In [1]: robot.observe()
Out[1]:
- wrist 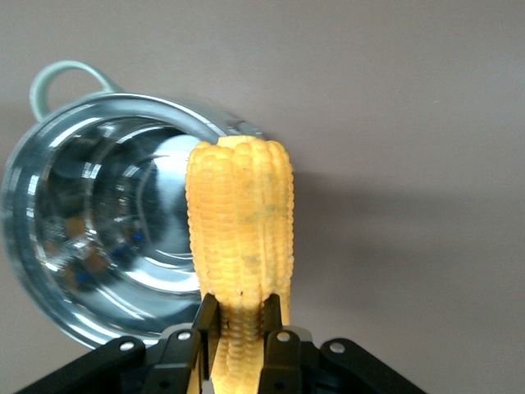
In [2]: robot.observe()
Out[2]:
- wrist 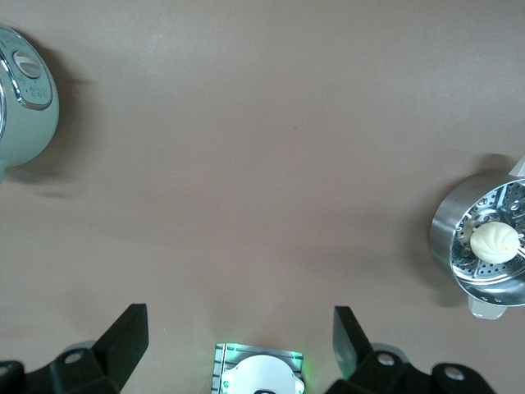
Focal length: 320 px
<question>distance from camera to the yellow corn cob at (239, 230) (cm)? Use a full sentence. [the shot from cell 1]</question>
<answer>The range from the camera to the yellow corn cob at (239, 230) is 14.1 cm.</answer>
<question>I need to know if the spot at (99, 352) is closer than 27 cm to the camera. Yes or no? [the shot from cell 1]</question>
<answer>Yes</answer>
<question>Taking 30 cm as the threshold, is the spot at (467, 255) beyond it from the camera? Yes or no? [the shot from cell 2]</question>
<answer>Yes</answer>
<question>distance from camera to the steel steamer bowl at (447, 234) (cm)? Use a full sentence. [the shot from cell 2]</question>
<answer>In camera coordinates, the steel steamer bowl at (447, 234) has a depth of 56.3 cm.</answer>
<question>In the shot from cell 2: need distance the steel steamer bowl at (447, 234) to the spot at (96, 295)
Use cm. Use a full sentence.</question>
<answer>The steel steamer bowl at (447, 234) and the spot at (96, 295) are 71.5 cm apart.</answer>
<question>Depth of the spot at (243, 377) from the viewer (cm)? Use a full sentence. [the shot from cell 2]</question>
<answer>From where the picture was taken, the spot at (243, 377) is about 65.8 cm away.</answer>
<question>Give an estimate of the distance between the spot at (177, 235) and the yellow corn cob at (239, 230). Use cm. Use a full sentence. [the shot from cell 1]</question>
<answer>In the real scene, the spot at (177, 235) and the yellow corn cob at (239, 230) are separated by 25.6 cm, point to point.</answer>
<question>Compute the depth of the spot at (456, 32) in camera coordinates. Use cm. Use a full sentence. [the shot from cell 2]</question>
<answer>Seen from the camera, the spot at (456, 32) lies at a depth of 52.5 cm.</answer>
